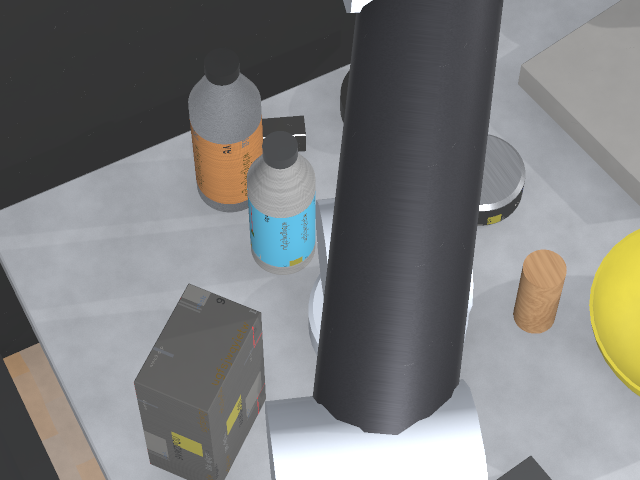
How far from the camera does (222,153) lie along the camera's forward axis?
61.68 inches

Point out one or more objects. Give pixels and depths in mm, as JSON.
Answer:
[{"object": "bottle", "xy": [224, 131], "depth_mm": 1537}]

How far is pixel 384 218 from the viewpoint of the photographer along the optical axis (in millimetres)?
988

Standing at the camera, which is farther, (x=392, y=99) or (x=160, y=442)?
(x=160, y=442)

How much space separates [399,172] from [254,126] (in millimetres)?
581

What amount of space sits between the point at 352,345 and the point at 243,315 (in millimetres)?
426

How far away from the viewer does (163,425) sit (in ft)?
4.710

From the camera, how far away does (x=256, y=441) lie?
153.7 cm

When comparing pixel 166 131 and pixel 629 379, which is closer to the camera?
pixel 629 379

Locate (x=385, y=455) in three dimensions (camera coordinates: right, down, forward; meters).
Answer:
(0.036, 0.119, 0.983)

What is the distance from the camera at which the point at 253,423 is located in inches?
60.81

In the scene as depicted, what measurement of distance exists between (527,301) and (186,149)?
1.199 feet

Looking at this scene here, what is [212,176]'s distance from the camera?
1.605 m

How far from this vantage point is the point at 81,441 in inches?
88.73

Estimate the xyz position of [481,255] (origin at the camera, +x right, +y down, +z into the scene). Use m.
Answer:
(0.148, 0.014, 1.631)

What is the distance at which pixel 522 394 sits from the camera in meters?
1.560

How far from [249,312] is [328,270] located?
39.7 cm
